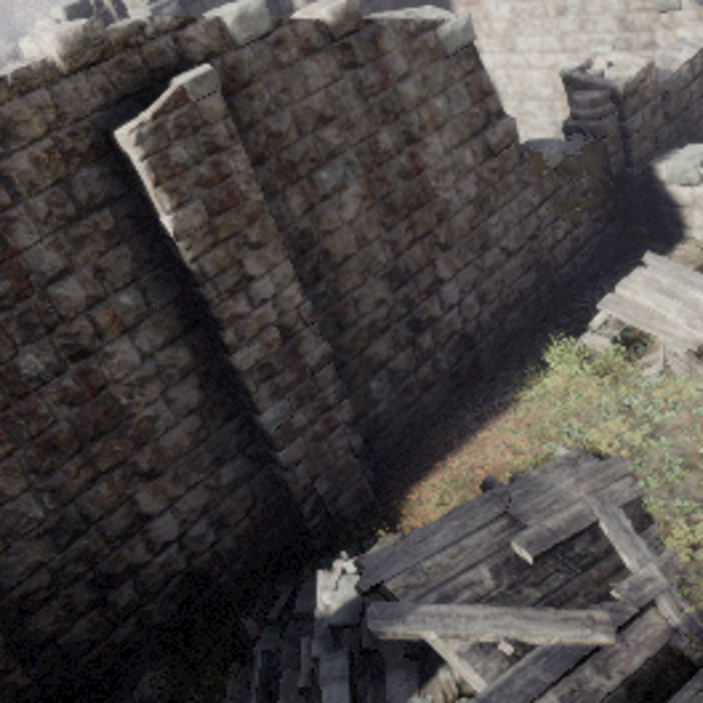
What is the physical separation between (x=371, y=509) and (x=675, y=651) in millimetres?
5270

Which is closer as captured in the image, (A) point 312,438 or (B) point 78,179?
(B) point 78,179

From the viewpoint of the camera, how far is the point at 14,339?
9685 millimetres

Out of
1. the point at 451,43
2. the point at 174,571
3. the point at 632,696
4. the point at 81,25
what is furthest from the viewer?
the point at 451,43

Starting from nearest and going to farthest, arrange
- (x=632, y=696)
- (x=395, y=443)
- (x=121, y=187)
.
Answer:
(x=632, y=696) → (x=121, y=187) → (x=395, y=443)

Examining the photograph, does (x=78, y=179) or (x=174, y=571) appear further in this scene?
(x=174, y=571)

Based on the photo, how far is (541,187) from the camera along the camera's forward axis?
15.0 m

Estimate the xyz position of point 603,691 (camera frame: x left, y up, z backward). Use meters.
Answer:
(-2.50, -3.30, -8.38)

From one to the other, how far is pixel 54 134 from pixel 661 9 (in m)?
15.5

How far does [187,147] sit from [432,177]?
14.7 feet

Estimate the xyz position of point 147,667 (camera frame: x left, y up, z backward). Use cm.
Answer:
(250, -396, -1161)

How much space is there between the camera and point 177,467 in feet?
37.3

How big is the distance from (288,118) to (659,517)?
7079 mm

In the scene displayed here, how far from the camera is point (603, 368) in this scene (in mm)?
13745

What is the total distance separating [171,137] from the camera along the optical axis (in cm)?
985

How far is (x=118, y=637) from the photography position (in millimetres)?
11467

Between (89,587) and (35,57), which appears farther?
(89,587)

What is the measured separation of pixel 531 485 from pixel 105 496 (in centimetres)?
526

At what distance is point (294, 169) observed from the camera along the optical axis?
452 inches

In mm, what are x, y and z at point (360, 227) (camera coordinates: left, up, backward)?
(-189, 1853, -12453)

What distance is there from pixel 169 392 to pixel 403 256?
4194mm

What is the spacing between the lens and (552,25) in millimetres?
21690

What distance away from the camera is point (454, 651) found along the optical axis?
8.67 m
